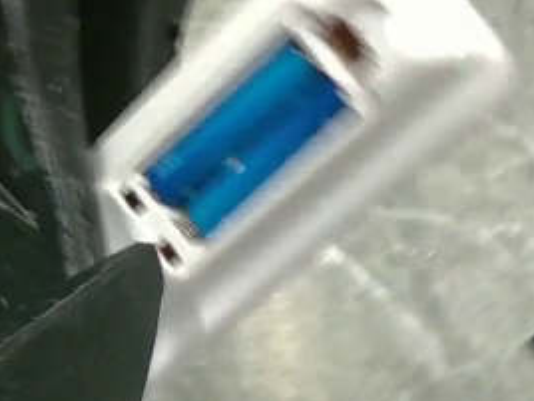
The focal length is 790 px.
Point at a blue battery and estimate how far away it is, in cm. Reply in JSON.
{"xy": [287, 74], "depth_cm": 14.8}
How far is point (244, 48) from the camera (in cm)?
15.3
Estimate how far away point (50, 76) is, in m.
0.156
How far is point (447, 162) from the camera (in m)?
0.479
